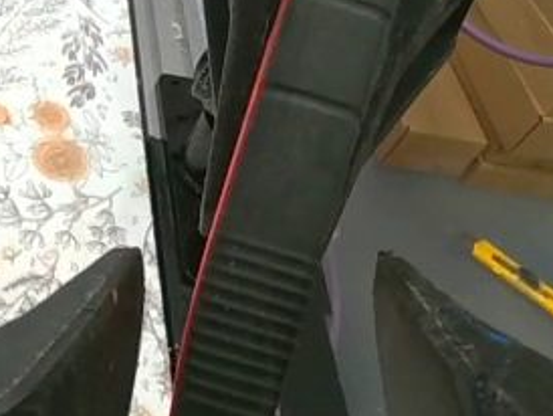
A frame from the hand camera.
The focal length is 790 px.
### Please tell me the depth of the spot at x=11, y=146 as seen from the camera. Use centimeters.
I'd say 54.4 cm.

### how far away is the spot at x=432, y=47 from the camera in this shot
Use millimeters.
The depth is 180 mm.

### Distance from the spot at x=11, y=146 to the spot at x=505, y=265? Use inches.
Close to 16.7 in.

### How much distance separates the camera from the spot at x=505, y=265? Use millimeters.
Around 699 mm.

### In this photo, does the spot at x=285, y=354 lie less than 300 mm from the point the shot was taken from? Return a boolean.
True

